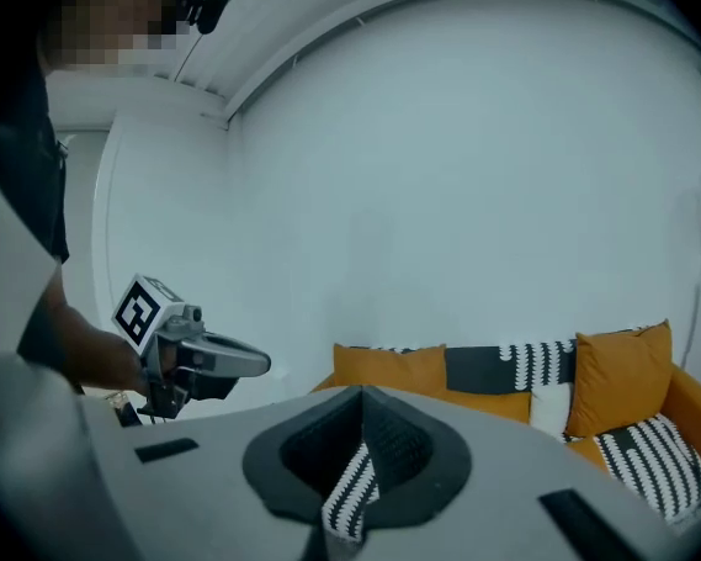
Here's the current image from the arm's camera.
Q1. How far does the surface at (298, 259) lie from the point of view of this shot (centimetres)?
A1. 110.8

Q2. The surface at (272, 387) is how far from the surface at (417, 377) (centimetres)?
A2. 133.2

Q3. Tell me the distance from the viewpoint to the surface at (417, 377). Give it in centimetres.
A3. 58.9

